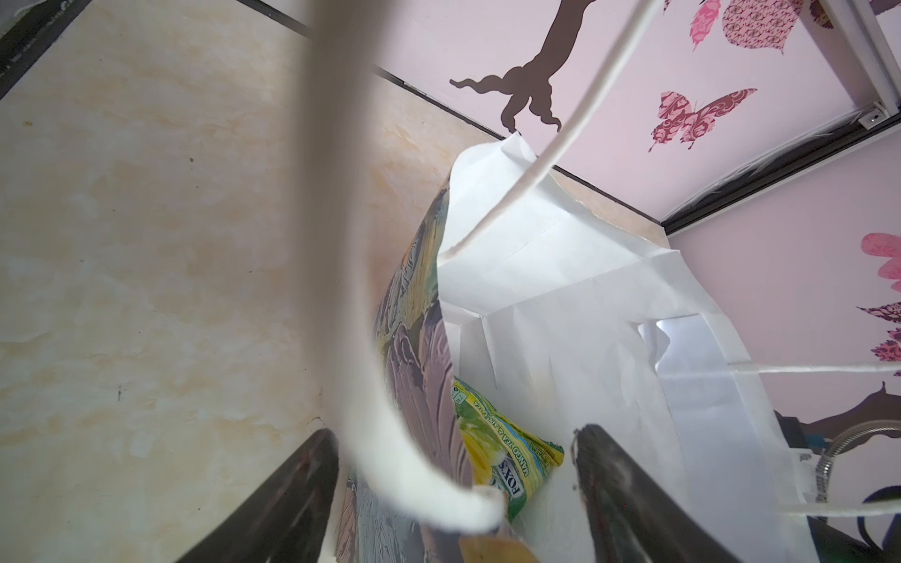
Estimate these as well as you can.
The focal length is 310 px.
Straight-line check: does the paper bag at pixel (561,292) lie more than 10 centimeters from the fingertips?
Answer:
yes
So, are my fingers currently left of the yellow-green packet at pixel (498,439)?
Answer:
yes
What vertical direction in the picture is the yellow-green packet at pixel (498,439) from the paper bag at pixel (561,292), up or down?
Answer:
down
